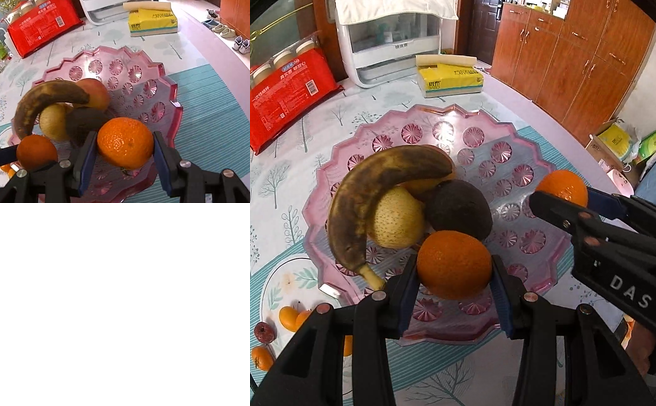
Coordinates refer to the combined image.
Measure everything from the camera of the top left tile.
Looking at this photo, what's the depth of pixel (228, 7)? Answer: 51.7 inches
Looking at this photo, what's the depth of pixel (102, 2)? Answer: 16.3 inches
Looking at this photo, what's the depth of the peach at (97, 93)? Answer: 8.6 inches
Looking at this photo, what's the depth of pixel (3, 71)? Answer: 20.1 inches
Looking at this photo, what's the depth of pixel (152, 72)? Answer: 8.8 inches
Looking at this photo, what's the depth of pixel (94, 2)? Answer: 16.0 inches
